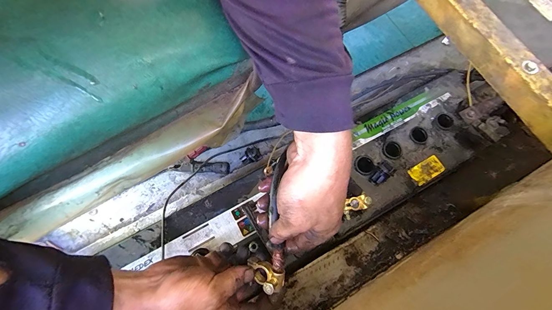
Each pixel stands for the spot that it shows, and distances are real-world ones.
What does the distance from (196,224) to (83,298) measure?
8.58 inches

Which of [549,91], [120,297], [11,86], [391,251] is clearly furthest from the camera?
[391,251]

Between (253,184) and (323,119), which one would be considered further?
(253,184)

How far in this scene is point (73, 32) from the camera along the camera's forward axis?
20.2 cm

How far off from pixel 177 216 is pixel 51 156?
24.8 centimetres

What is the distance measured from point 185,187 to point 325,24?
0.41 meters

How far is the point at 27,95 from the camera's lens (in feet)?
0.64

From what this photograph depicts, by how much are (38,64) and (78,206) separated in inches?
4.99

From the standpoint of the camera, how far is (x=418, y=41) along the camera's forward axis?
0.65 meters

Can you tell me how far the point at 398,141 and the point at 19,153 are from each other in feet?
1.67

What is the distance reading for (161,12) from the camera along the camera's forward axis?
22.2 cm

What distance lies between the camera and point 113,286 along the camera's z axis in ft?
0.79

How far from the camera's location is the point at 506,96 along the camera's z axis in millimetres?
358

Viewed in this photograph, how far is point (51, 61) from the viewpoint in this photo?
19.6 cm

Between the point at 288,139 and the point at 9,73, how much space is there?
0.43m

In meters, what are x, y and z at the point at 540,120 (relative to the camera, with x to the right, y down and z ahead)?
(0.327, -0.043, 0.336)

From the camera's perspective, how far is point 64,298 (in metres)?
0.21

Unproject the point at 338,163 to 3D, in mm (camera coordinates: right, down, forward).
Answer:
(51, 7, 225)

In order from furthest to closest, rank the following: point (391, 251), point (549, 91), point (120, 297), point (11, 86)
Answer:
1. point (391, 251)
2. point (549, 91)
3. point (120, 297)
4. point (11, 86)

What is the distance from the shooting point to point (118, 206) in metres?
0.51

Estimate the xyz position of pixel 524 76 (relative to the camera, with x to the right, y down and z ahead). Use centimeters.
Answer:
(30.5, -9.6, 33.4)

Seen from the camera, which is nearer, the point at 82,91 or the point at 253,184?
the point at 82,91
